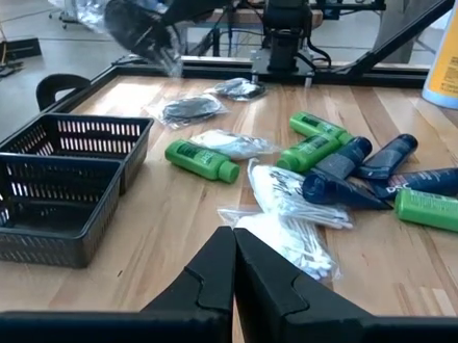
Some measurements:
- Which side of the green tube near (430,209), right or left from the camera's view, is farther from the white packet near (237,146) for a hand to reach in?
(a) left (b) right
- b
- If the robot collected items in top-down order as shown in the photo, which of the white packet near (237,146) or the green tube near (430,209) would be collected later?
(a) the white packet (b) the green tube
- b
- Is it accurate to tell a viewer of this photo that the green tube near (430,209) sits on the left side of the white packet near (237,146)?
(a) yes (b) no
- b
